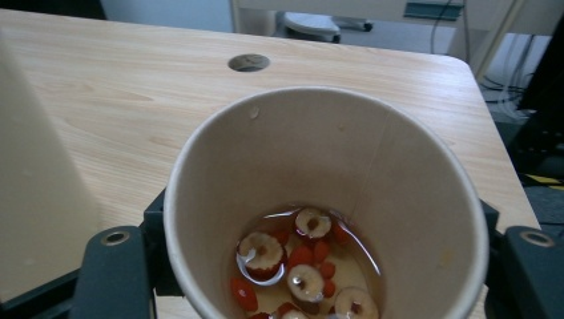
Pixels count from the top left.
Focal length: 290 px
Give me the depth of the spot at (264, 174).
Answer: 122mm.
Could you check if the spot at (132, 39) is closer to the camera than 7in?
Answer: nope
